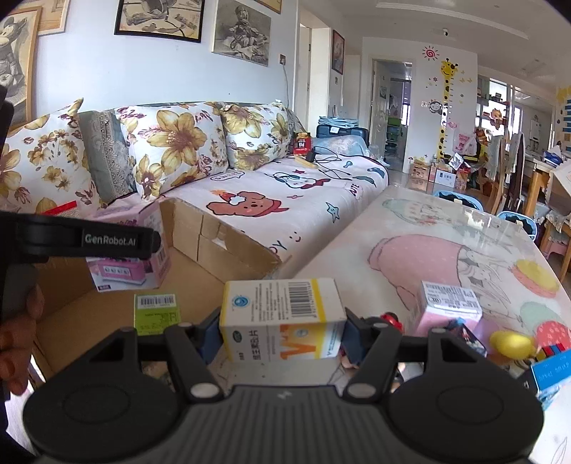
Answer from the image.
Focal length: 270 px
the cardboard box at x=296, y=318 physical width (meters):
0.054
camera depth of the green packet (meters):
0.219
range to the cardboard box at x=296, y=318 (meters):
0.111
